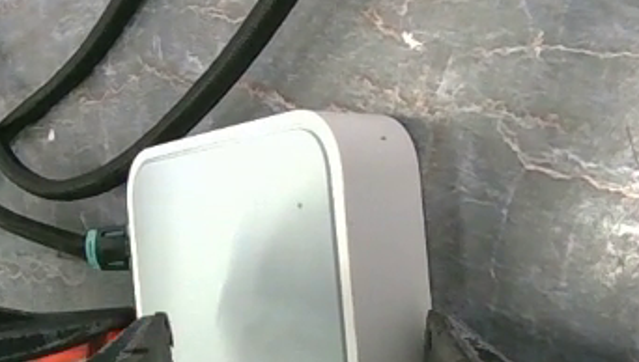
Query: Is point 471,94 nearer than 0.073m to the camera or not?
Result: no
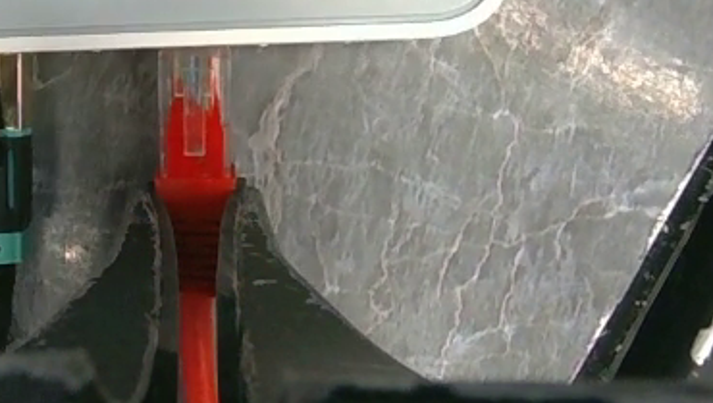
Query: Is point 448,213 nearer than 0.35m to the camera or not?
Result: yes
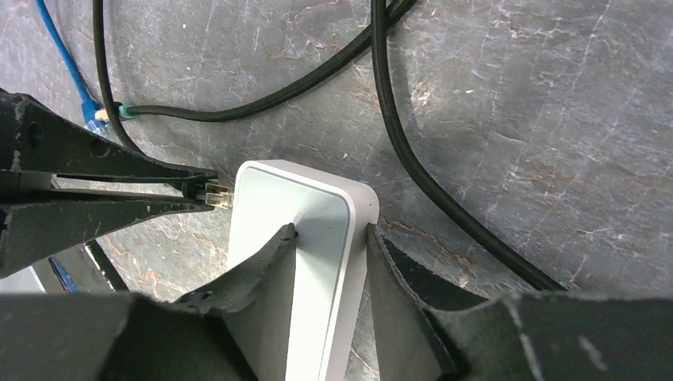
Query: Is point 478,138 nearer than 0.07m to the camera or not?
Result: no
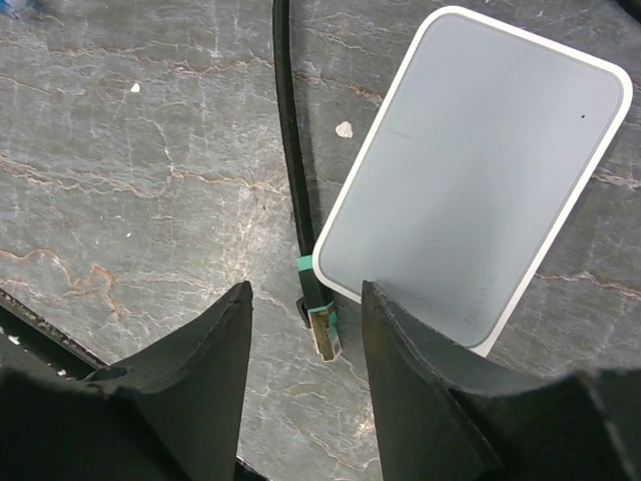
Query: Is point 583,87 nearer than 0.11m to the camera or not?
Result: no
